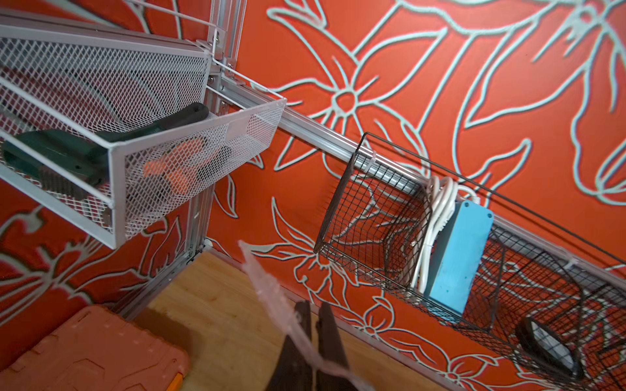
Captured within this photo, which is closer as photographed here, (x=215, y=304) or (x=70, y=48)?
(x=70, y=48)

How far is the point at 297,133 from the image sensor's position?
1.249 feet

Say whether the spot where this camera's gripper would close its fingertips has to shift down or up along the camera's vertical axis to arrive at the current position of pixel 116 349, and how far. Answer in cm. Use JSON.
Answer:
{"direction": "down", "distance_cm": 17.2}

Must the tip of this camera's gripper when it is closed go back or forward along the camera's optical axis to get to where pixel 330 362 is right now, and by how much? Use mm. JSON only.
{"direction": "back", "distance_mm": 31}

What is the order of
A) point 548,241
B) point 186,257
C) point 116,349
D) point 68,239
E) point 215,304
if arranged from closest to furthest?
point 68,239, point 116,349, point 548,241, point 215,304, point 186,257

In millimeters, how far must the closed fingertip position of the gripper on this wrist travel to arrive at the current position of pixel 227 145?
192

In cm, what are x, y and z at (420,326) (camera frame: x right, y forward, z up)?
(24.5, 52.0, -30.5)

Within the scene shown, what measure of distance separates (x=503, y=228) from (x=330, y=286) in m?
0.368

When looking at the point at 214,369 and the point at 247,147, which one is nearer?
the point at 247,147

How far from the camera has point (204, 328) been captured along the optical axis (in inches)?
17.06

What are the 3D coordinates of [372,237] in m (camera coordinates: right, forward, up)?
(0.119, 0.464, -0.095)

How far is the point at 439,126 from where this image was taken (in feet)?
1.143

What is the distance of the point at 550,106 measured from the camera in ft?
0.999

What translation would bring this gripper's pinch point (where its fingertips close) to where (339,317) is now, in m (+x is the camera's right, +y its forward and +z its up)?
(0.060, 0.477, -0.263)

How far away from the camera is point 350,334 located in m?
0.540

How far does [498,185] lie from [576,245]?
0.164 metres

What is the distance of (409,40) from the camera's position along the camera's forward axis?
316 millimetres

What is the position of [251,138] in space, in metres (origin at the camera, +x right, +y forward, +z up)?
(-0.083, 0.283, 0.061)

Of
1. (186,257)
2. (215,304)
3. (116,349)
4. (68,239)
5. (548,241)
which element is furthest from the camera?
(186,257)

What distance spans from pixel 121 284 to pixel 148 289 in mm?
69

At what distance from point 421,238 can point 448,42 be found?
25.9cm

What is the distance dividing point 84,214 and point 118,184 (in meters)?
0.071

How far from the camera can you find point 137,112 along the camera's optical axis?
10.66 inches

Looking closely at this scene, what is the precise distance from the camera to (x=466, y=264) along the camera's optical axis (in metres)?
0.309

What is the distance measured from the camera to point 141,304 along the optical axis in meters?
0.440

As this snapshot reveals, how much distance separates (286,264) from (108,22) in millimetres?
490

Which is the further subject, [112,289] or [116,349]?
[112,289]
